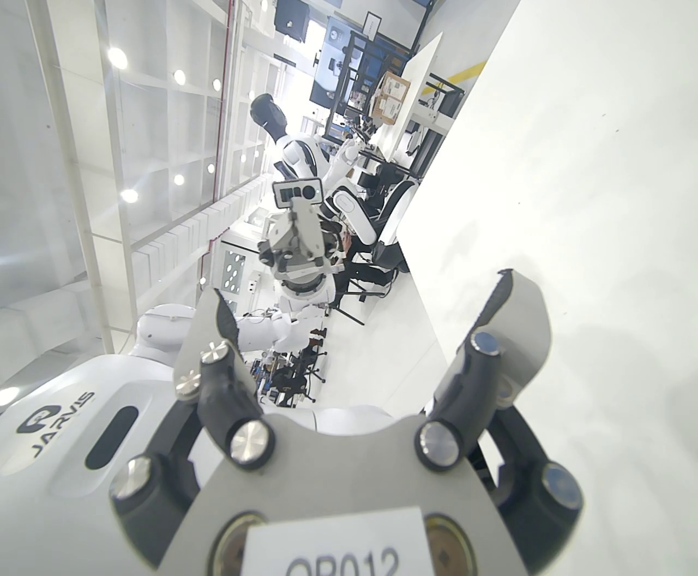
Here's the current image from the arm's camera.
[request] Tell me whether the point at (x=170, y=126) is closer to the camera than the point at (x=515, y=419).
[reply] no
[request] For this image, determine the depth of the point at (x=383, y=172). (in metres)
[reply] 2.24 metres
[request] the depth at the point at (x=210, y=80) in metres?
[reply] 3.83 metres
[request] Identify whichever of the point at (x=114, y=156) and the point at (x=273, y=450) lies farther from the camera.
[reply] the point at (x=114, y=156)
